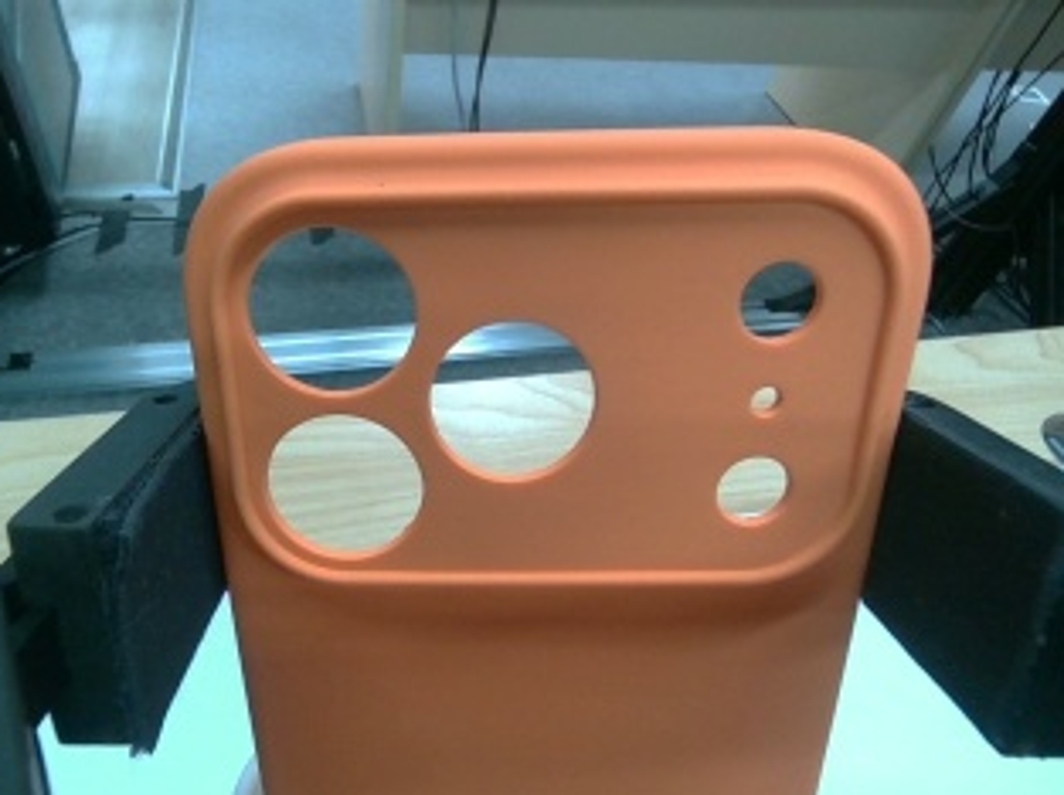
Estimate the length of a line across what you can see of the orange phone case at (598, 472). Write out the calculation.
Actual size ≈ 7.0 cm
Opposite edges: (215, 479), (881, 468)
Size in pixels = sqrt((881 - 215)^2 + (479 - 468)^2) = 666 px
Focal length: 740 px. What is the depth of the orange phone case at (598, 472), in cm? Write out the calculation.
Distance = focal length * actual size / size in pixels = 740 * 7.0 / 666 = 7.8 cm
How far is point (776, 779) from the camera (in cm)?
9.2
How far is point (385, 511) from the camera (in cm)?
31.0
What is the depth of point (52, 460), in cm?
30.9
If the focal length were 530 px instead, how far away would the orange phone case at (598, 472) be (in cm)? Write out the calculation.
Distance = focal length * actual size / size in pixels = 530 * 7.0 / 666 = 5.6 cm
